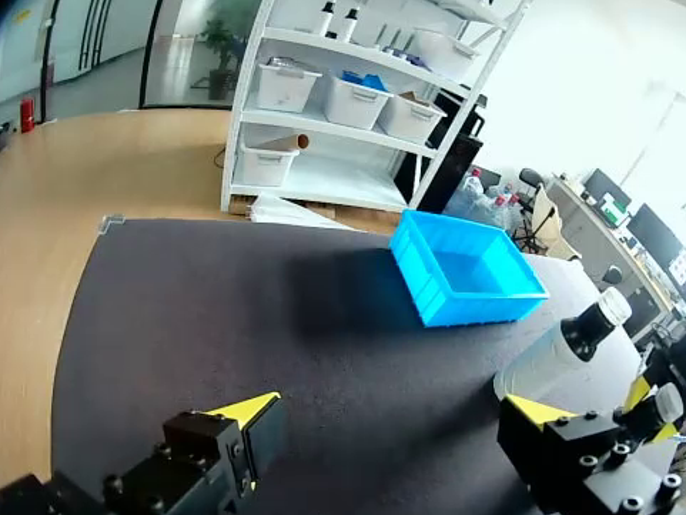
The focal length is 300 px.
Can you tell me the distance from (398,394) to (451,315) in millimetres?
134

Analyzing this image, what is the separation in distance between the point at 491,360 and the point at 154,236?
49.7cm

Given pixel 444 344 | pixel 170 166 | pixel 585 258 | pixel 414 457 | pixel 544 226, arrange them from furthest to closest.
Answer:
1. pixel 585 258
2. pixel 170 166
3. pixel 544 226
4. pixel 444 344
5. pixel 414 457

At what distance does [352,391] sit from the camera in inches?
11.14

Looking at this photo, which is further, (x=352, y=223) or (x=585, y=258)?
(x=585, y=258)

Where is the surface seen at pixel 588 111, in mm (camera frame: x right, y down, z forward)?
(2060, -1390, 1756)

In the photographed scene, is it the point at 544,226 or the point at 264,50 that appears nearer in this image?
the point at 264,50

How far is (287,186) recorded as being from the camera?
159.6 cm

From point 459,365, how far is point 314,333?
0.189 m

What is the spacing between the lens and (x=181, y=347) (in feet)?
0.859

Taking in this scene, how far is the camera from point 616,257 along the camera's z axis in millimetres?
1714

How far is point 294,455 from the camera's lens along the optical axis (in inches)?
8.61

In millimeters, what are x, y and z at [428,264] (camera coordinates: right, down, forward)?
(109, 8, 374)

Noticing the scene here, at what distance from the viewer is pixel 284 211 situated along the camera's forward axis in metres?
1.508

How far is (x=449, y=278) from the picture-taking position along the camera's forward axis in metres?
0.461

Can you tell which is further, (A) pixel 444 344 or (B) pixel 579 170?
(B) pixel 579 170

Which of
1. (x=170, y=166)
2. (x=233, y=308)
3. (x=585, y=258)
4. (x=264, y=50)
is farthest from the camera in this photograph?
(x=585, y=258)

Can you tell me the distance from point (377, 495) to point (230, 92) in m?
3.030

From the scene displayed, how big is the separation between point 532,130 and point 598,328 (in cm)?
244.1

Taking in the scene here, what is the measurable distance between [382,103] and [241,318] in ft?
4.347

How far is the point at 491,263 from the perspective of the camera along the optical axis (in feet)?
1.690

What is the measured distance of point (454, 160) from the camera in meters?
1.727

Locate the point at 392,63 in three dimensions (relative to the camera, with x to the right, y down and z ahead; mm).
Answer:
(193, -920, 1188)
